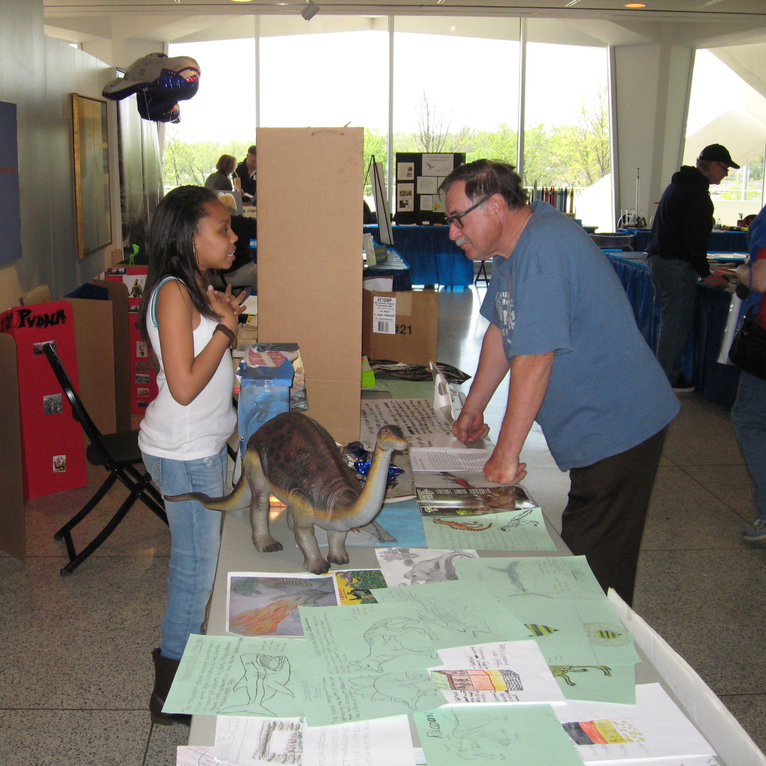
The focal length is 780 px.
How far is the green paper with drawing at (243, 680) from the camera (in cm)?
107.9
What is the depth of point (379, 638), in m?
1.156
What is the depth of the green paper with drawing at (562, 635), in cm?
118.6
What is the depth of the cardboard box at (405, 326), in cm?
303.7
